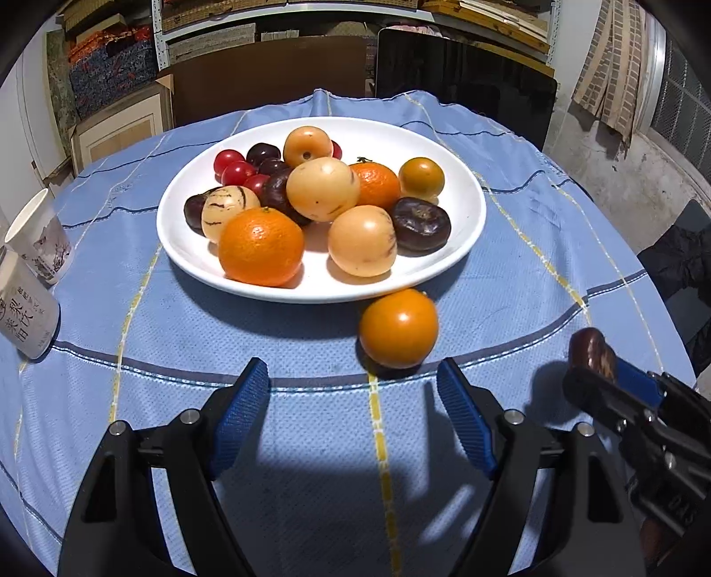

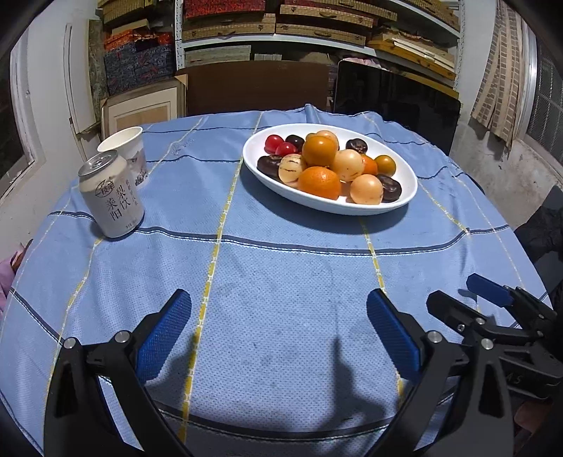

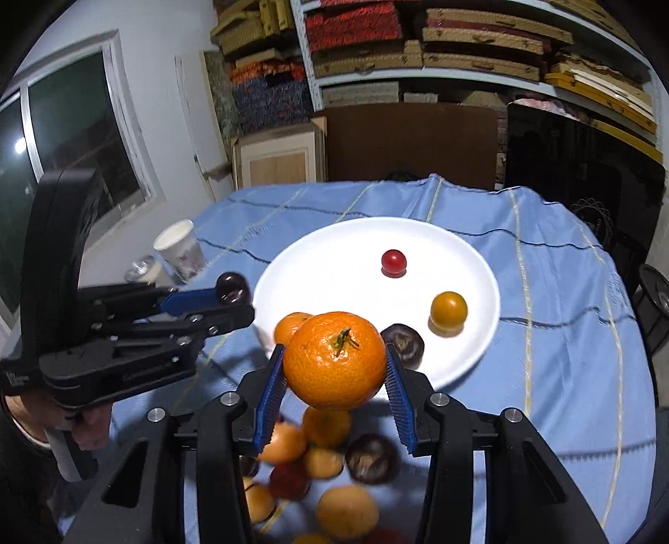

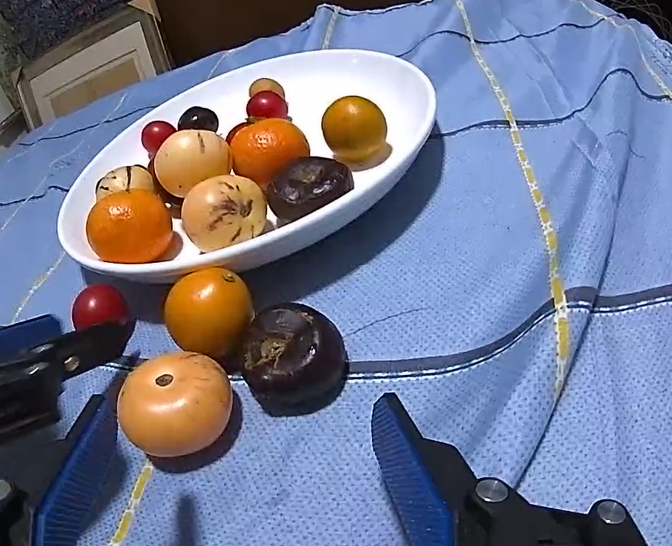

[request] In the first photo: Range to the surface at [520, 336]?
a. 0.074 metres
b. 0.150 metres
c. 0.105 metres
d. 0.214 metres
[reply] b. 0.150 metres
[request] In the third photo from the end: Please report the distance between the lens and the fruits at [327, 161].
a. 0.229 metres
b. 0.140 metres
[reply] a. 0.229 metres
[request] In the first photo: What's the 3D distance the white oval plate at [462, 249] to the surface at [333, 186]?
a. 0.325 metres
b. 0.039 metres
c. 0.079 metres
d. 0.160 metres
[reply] c. 0.079 metres
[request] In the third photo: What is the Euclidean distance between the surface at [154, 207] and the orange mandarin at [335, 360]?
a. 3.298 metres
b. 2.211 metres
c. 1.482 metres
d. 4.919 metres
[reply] c. 1.482 metres
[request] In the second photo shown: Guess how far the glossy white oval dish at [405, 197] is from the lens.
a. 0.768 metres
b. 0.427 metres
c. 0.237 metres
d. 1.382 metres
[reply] c. 0.237 metres
